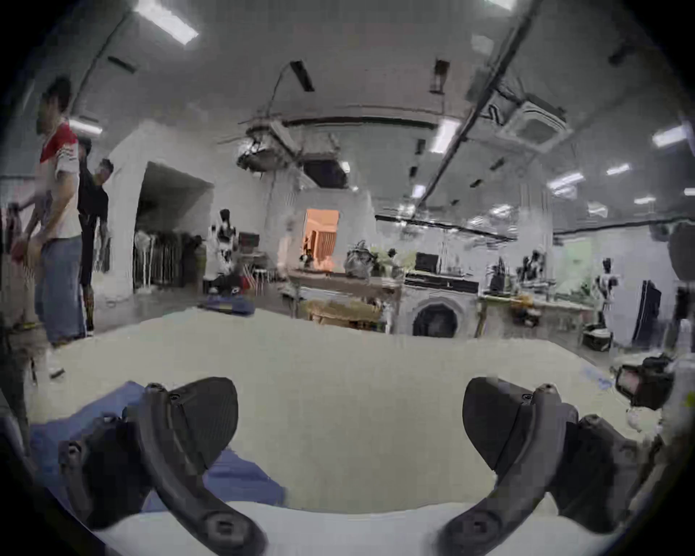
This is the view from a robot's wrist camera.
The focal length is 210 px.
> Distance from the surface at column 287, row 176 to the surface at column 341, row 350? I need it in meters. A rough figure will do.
About 6.39 m, straight-line.
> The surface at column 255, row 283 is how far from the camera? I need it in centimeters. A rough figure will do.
427 cm from the camera.
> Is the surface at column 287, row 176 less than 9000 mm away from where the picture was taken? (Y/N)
Y
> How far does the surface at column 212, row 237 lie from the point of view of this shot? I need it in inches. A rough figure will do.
The surface at column 212, row 237 sits about 124 in away.
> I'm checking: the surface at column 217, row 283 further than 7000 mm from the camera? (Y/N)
N
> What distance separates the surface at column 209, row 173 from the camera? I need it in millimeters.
Around 3717 mm.
